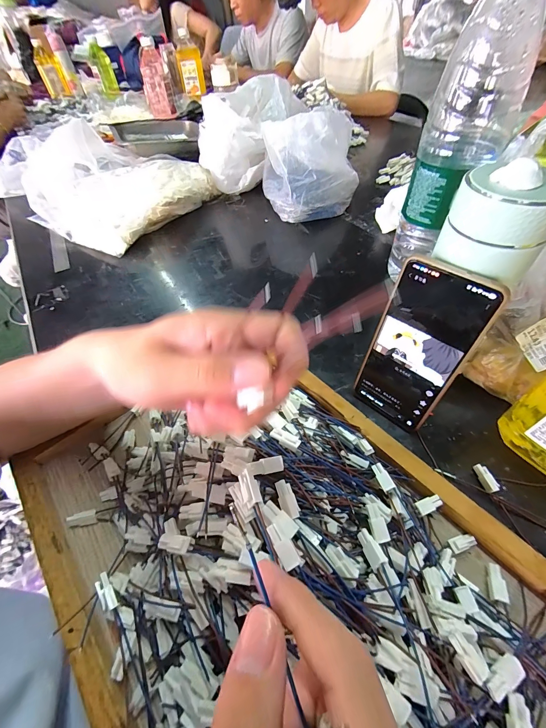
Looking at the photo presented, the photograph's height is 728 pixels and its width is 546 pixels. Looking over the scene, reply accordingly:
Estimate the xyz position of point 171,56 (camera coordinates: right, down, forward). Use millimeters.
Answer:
(-478, -1445, 1424)

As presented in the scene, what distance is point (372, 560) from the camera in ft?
0.666

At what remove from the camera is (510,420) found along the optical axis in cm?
30.9

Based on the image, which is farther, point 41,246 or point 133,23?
point 133,23

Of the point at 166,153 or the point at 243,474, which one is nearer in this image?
the point at 243,474

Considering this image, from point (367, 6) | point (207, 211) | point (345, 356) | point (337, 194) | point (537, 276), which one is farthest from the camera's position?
point (367, 6)

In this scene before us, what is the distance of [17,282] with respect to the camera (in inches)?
82.83

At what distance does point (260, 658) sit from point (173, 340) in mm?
136

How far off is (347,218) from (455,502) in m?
0.581

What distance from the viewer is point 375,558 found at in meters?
0.202

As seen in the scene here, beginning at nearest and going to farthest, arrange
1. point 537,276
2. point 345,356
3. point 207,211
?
point 537,276
point 345,356
point 207,211

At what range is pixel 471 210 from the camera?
219 millimetres

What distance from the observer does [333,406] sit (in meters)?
0.325

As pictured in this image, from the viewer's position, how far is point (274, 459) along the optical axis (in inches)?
8.66

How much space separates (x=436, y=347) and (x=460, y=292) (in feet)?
0.592

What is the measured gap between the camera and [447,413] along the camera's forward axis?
0.395 metres

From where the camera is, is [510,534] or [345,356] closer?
[510,534]

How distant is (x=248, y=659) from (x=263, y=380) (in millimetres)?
102

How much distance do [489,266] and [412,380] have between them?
17.0 centimetres

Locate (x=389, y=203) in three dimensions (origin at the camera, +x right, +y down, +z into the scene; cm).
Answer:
(22.2, -30.6, 57.8)

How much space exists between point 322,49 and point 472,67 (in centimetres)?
143.4

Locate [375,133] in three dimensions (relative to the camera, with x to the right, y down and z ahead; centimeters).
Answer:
(39.7, -89.7, 117.9)

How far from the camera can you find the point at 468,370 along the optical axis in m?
0.333
